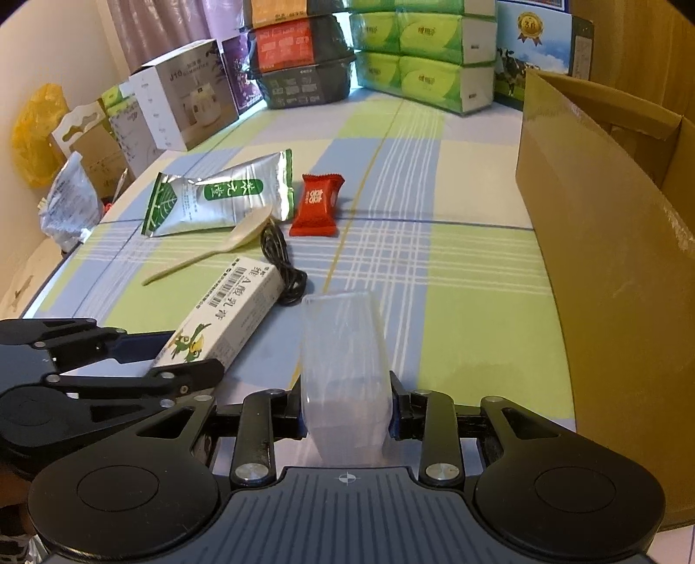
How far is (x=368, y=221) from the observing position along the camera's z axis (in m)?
0.288

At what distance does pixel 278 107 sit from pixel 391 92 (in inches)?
8.35

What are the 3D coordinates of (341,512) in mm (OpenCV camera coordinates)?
(-1, 36, 47)

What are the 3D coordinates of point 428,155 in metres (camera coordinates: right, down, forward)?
(0.097, -0.172, 0.351)

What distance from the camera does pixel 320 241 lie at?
0.280 metres

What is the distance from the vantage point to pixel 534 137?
0.221m

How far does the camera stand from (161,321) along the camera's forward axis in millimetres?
247

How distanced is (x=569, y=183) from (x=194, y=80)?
1.843 ft

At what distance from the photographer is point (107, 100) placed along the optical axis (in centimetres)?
92.2

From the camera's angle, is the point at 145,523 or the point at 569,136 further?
the point at 569,136

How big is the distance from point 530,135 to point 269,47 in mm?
454

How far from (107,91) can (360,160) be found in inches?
54.55

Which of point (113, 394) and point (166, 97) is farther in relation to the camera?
point (166, 97)

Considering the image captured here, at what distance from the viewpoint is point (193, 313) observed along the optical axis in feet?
0.674

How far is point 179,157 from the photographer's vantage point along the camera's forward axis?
18.67 inches

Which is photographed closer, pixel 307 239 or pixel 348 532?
pixel 348 532

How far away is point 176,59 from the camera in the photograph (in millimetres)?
365
